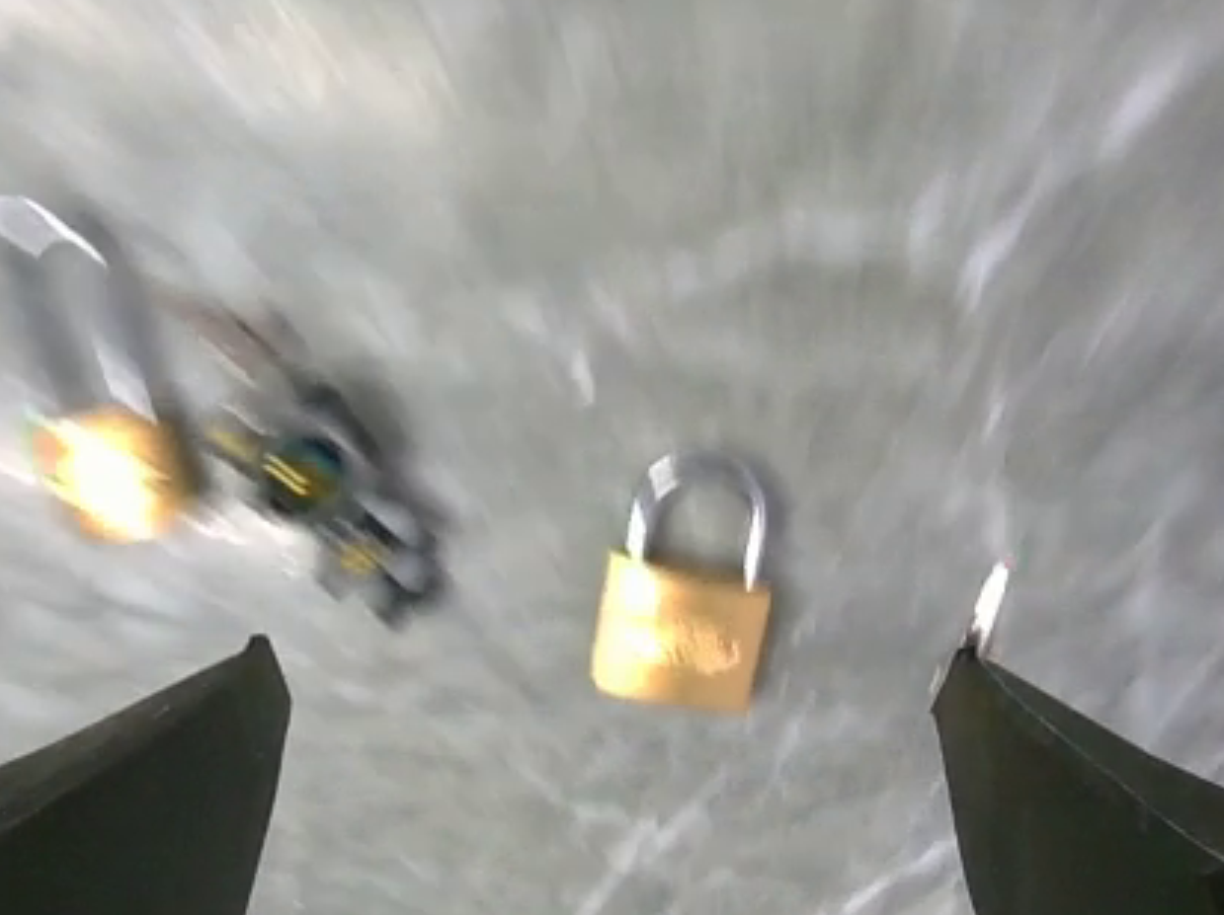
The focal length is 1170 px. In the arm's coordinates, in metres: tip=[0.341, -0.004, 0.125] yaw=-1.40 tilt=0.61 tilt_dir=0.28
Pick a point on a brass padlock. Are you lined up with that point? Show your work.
Brass padlock: pixel (680, 635)
Going straight down, the gripper lands at: (671, 480)
Gap right in the image ≈ 0.002 m
Gap up in the image ≈ -0.033 m
Image right, in the arm's axes = (cos(yaw), sin(yaw)) = (cos(-1.40), sin(-1.40)) = (0.170, -0.985)
Image up, in the arm's axes = (-sin(yaw), cos(yaw)) = (0.985, 0.170)
Move = gap right * image right + gap up * image up = 0.002 * (0.170, -0.985) + (-0.033) * (0.985, 0.170) = (-0.032, -0.008) m
Target = tip + move = (0.341, -0.004) + (-0.032, -0.008) = (0.309, -0.012) m
Distance to move = sqrt((-0.032)^2 + (-0.008)^2) = 0.033 m
Lined up (within 0.02 m)? 0.033 >= 0.02, so no
